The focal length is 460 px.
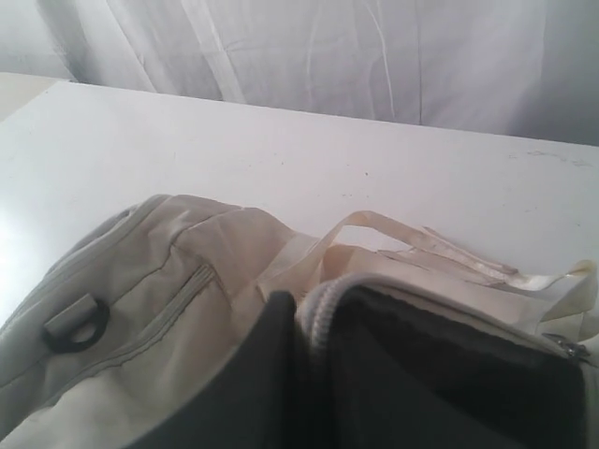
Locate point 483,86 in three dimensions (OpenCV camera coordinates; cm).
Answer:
(26.7, -17.1, 67.4)

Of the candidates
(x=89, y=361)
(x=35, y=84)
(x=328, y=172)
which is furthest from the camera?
(x=35, y=84)

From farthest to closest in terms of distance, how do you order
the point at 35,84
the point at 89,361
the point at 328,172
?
the point at 35,84 > the point at 328,172 > the point at 89,361

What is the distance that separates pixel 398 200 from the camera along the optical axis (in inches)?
23.31

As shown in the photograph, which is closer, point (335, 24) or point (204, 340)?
point (204, 340)

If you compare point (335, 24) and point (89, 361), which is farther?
point (335, 24)

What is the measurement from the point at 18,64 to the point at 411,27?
1.216 m

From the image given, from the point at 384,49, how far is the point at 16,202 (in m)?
0.640

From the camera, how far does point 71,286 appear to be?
0.405m

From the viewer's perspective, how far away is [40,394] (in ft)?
1.231

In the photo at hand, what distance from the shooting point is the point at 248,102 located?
954 millimetres

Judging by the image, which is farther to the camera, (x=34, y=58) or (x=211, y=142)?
(x=34, y=58)

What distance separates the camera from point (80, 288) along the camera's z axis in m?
0.408

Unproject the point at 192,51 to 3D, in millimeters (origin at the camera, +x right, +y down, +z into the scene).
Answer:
(-213, -305, 926)

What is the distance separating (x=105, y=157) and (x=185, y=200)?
0.403m

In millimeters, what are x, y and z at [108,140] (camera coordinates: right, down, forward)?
(-351, -117, 852)

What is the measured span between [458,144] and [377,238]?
8.33 inches

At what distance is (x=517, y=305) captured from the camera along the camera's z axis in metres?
0.438

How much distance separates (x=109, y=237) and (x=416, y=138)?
0.446m

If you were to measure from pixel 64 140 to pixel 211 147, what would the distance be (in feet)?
1.065

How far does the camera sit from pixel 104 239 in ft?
1.387

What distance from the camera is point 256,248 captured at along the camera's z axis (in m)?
0.490

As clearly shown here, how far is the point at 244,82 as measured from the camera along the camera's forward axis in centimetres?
91.5
